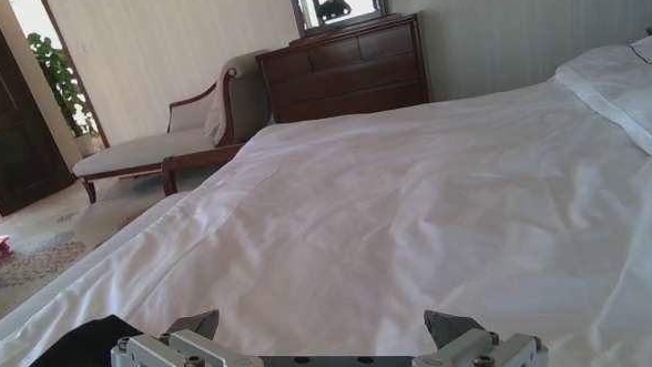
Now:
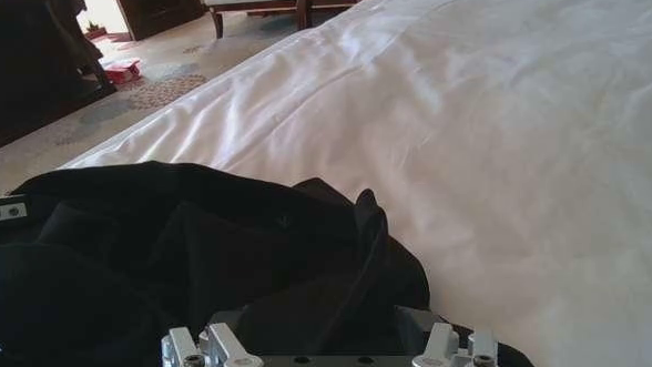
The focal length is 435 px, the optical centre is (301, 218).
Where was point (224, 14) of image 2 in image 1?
[96, 182]
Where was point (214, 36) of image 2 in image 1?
[88, 202]
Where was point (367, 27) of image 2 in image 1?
[213, 201]
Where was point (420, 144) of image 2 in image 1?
[246, 291]
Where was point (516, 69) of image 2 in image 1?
[306, 227]
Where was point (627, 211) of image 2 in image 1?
[354, 311]
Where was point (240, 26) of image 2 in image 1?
[112, 189]
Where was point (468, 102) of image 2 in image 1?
[276, 256]
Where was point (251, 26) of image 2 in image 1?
[123, 188]
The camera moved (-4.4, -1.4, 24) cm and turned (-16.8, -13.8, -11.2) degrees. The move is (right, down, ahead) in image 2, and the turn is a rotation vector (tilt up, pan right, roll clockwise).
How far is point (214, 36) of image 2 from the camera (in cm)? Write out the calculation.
In image 1: (88, 202)
Lens distortion: small
Without the rotation = (88, 202) rotated by (16.8, 13.8, 11.2) degrees = (216, 45)
Shift in y = 45 − 36 = 9 px, too small to triangulate
Depth ≈ 385.9 cm
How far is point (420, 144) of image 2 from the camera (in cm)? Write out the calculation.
In image 1: (246, 291)
Lens distortion: small
Without the rotation = (246, 291) rotated by (16.8, 13.8, 11.2) degrees = (351, 161)
Shift in x = 351 − 420 = -69 px
Pixels from centre = 351 − 301 = 50 px
Depth = (focal length × move right − pixels from centre × move ahead) ÷ shift = (435 × (-4.4) − 50 × 24) ÷ (-69) = (-1914 − 1200) ÷ (-69) = -3114 ÷ (-69) = 45.1 cm
